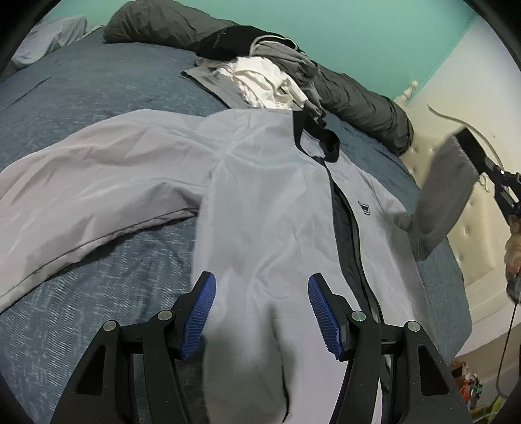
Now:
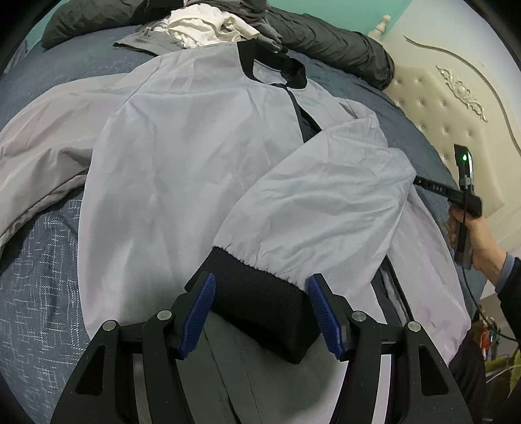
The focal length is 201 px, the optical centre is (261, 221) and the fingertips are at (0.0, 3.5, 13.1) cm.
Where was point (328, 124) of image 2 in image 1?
[352, 198]
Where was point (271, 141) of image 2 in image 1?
[315, 215]
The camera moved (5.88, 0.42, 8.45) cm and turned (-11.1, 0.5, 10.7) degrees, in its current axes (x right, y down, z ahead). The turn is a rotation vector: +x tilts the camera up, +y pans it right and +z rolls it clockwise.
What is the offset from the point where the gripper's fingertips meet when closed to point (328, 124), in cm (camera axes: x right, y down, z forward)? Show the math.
In image 1: (352, 198)
Lens distortion: significant, but it mostly cancels in the depth
Corrected for the turn = (352, 198) rotated by (11.1, -0.5, -10.7) degrees = (345, 140)
Shift in x = 345 − 328 = 17 px
Pixels from centre = 345 − 261 = 84 px
Depth = (focal length × move right − pixels from centre × move ahead) ÷ shift = (201 × 5.88 − 84 × 8.45) ÷ 17 = (1181.88 − 709.8) ÷ 17 = 472.08 ÷ 17 = 27.8 cm
Right of the camera ≈ 10.7 cm
Down from the camera ≈ -15.3 cm
Offset = (right, down, depth) − fingertips = (10.7, -15.3, 27.8) − (0.0, 3.5, 13.1) = (10.7, -18.8, 14.7) cm
If I closed now, would that point be between the fingertips? no
